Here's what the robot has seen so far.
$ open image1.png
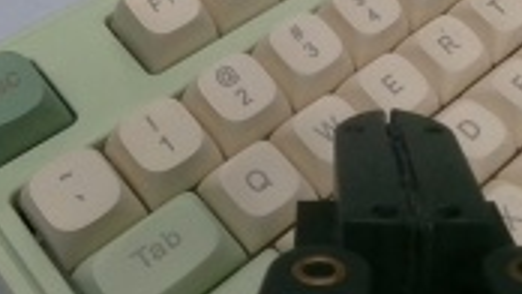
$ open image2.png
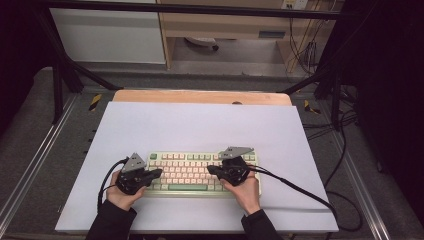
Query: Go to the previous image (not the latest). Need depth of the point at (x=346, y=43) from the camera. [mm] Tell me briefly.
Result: Somewhere near 148 millimeters.
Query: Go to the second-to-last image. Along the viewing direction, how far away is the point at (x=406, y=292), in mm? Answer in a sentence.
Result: I'd say 74 millimeters.
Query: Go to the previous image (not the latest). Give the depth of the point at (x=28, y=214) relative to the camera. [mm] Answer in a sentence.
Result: It's 127 millimeters away.
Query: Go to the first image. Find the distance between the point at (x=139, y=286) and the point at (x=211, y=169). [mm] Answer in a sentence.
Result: It's about 28 millimeters.
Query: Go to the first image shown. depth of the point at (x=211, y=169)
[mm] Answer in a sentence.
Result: That's 134 millimeters.
